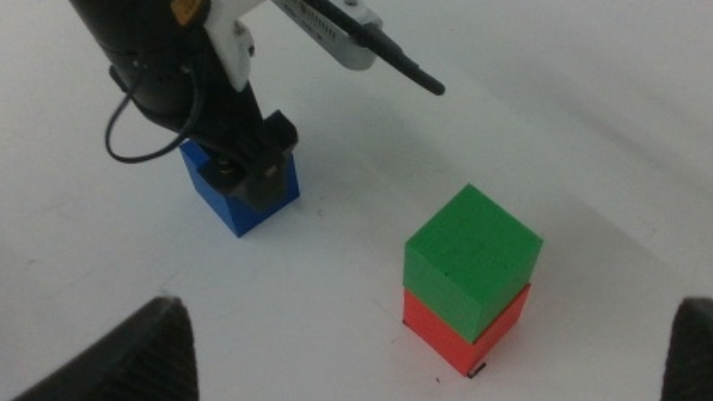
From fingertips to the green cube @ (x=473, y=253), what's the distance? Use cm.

26.2 centimeters

